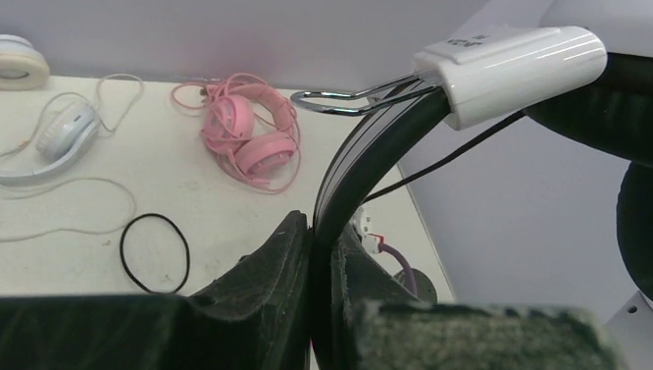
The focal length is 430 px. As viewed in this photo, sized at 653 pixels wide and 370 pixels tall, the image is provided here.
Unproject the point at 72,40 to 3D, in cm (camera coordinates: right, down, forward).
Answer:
(-37.3, -21.1, 62.0)

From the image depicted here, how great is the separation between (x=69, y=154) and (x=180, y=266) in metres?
0.22

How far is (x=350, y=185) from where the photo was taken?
10.5 centimetres

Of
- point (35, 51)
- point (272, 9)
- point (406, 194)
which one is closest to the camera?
point (35, 51)

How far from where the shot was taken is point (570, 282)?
801 mm

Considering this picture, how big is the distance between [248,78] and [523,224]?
628 mm

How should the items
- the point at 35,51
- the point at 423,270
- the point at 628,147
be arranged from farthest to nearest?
the point at 423,270, the point at 35,51, the point at 628,147

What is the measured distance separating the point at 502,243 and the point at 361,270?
895mm

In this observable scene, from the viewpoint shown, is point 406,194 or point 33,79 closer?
point 33,79

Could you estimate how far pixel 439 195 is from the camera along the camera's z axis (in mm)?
1013

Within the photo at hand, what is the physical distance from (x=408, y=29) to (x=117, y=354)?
93.1cm

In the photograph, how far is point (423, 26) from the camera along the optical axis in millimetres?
880

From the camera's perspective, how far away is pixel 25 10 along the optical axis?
1.804 ft

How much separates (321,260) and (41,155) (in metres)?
0.63

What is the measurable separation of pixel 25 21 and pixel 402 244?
0.76 metres

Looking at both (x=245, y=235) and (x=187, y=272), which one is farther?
(x=245, y=235)

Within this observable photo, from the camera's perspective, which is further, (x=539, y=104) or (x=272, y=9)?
(x=272, y=9)

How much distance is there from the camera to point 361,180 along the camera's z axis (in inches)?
4.10

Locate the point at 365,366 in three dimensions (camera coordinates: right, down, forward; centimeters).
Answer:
(0.3, 1.3, 3.2)

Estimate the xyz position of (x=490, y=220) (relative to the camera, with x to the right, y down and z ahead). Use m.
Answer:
(0.359, 0.077, 0.917)

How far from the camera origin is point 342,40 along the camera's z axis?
32.99 inches

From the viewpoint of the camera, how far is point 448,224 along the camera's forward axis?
99.9 cm

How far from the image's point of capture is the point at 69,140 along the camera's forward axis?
0.56 m
